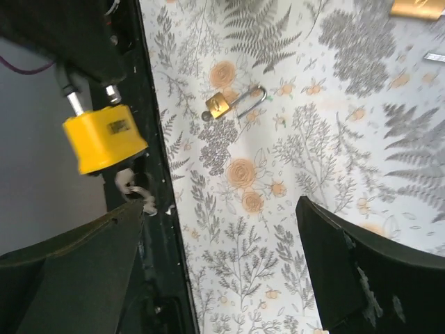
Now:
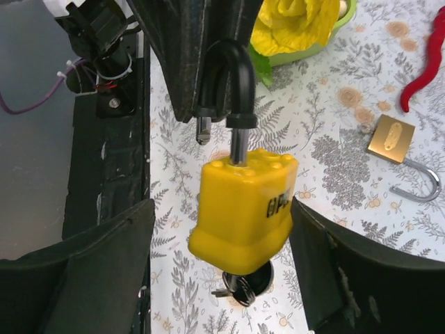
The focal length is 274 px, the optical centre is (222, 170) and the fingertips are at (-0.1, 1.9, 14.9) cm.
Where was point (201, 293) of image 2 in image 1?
[220, 204]
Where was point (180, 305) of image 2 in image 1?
[203, 217]
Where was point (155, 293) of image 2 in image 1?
[181, 209]
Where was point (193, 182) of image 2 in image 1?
[197, 102]
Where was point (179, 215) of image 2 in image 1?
[190, 137]
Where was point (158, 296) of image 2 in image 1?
[184, 211]
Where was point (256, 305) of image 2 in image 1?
[270, 209]
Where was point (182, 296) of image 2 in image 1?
[203, 209]
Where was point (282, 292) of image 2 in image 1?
[296, 194]
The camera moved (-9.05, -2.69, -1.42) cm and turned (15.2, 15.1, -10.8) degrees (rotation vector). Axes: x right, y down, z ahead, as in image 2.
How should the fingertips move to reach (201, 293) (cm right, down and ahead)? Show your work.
Same point in image 1: (220, 204)
Lens distortion: small
Without the rotation = (220, 204) rotated by (-15.2, -15.1, 10.8) degrees = (128, 277)
Parallax in x = 128 - 201 = -73 px
Pixels from centre = 128 - 222 = -94 px
Depth = (focal length * move right - pixels from centre * move ahead) / parallax = (274 * (-9.05) - (-94) * (-1.42)) / (-73) = (-2479.7 - 133.48) / (-73) = -2613.18 / (-73) = 35.8 cm
Right of the camera = (x - centre x) * depth / focal length = (201 - 222) * 35.8 / 274 = -2.7 cm
Down from the camera = (y - centre y) * depth / focal length = (293 - 170) * 35.8 / 274 = 16.1 cm
From the fingertips = (right, down, depth) - fingertips = (-2.7, 16.1, 35.8) - (-0.1, 1.9, 14.9) = (-2.6, 14.2, 20.9) cm
Between the fingers? no
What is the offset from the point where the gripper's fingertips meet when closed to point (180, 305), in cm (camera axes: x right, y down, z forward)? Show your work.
Same point in image 1: (203, 217)
Lens distortion: small
Without the rotation = (203, 217) rotated by (-15.2, -15.1, 10.8) degrees = (104, 290)
Parallax in x = 104 - 180 = -76 px
Pixels from centre = 104 - 222 = -118 px
Depth = (focal length * move right - pixels from centre * move ahead) / parallax = (274 * (-9.05) - (-118) * (-1.42)) / (-76) = (-2479.7 - 167.56) / (-76) = -2647.26 / (-76) = 34.8 cm
Right of the camera ~ -5.4 cm
Down from the camera ~ 17.4 cm
From the fingertips = (right, down, depth) - fingertips = (-5.4, 17.4, 34.8) - (-0.1, 1.9, 14.9) = (-5.3, 15.5, 19.9) cm
Between the fingers? no
